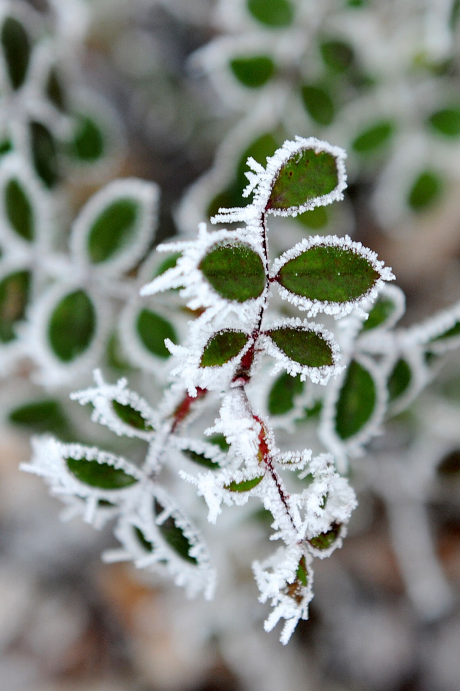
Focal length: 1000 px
Input: Distance from the spot at (459, 319) to the frosted leaf at pixel (342, 303)?
Output: 7cm
Input: Guess how far the green leaf at pixel (328, 274) is from the lens.
Output: 20cm
Input: Of the two, the spot at (176, 402) and the frosted leaf at pixel (342, 303), which is closest to the camera?
Output: the frosted leaf at pixel (342, 303)
Input: Depth to the frozen plant sprig at pixel (294, 348), please.
Output: 20cm
Input: The spot at (459, 319) is how far from the camera?
Output: 26cm
Input: distance from camera to the spot at (122, 490)?
Output: 24cm
